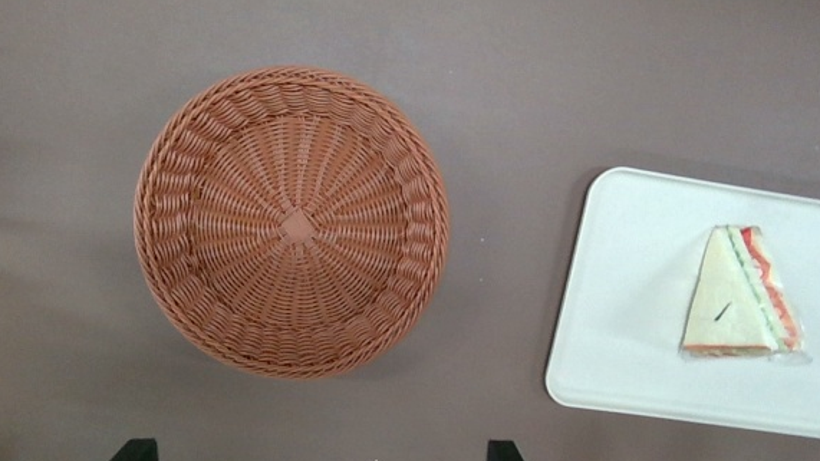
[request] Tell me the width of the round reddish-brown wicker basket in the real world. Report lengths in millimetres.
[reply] 289 millimetres
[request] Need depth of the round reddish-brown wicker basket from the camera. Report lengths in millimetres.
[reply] 557 millimetres
